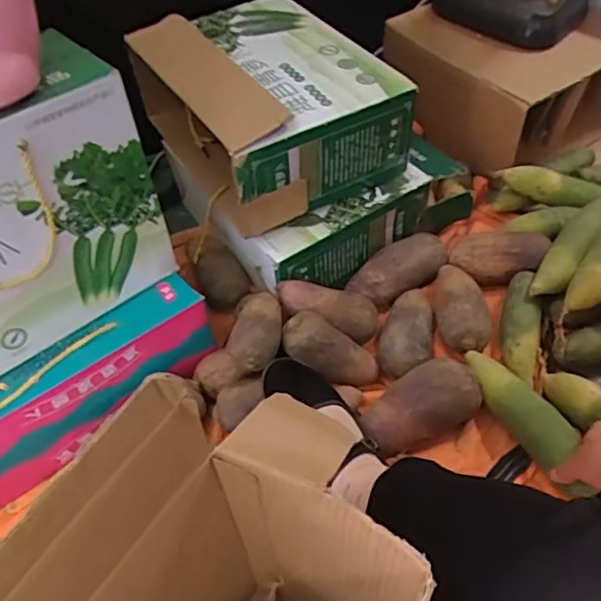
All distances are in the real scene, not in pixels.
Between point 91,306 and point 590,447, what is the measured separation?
573mm

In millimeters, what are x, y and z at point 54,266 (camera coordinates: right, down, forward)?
(-262, -36, 630)

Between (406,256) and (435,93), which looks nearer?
(406,256)

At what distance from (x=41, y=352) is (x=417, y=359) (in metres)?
0.46

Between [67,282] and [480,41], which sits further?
[480,41]

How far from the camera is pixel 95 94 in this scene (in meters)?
0.56

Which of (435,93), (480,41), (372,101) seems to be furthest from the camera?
(435,93)

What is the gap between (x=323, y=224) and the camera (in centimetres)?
80.4

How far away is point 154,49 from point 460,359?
0.60 metres

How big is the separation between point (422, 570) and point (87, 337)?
50.6 centimetres

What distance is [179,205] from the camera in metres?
1.05

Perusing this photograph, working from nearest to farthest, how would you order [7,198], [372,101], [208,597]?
[208,597] → [7,198] → [372,101]

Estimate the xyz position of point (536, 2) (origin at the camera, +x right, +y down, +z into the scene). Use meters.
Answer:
(0.411, -0.520, 1.018)

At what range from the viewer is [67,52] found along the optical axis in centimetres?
59.2

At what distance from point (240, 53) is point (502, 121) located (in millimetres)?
466

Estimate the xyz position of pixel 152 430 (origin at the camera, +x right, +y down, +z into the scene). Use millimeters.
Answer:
(-65, 57, 256)

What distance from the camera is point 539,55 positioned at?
1024 millimetres

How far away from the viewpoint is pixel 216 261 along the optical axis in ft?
2.89

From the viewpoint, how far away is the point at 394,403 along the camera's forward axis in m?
0.70

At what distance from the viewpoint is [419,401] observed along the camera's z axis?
0.69m

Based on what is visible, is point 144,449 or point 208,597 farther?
point 208,597

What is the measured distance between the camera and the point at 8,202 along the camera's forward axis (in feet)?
1.84

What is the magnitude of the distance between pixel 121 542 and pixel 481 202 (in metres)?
0.90
